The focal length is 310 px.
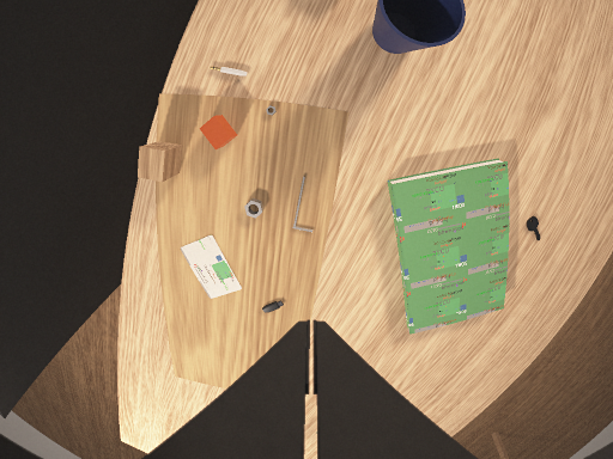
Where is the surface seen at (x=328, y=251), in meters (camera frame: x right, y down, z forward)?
(0.027, 0.027, 0.386)

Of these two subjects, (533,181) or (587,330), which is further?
(587,330)

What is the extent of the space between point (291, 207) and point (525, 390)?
7.132 ft

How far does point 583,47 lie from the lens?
255 mm

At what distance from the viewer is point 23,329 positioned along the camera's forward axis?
1.877 feet

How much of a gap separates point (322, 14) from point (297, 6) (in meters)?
0.029

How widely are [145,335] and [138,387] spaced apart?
7.10 inches

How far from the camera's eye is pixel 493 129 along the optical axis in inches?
12.44

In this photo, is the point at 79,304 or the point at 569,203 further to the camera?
the point at 79,304

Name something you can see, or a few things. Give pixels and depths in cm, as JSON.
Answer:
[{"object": "plug", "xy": [230, 71], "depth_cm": 30.3}, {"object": "block", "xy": [218, 132], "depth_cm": 30.8}, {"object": "nut", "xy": [250, 212], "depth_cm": 36.4}, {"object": "book", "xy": [451, 242], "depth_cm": 35.1}, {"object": "hex key", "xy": [298, 206], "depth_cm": 36.2}, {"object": "cup", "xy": [417, 24], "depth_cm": 26.7}]

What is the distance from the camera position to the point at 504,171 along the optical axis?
12.35 inches

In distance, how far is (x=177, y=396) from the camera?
52.4cm

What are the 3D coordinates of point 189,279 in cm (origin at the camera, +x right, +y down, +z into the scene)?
(-16.3, 6.9, 41.2)

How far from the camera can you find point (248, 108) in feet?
1.065

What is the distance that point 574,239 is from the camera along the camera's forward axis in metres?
0.361

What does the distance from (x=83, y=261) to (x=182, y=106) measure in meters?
0.820

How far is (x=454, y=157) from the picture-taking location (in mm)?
333

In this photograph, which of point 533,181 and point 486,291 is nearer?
point 533,181
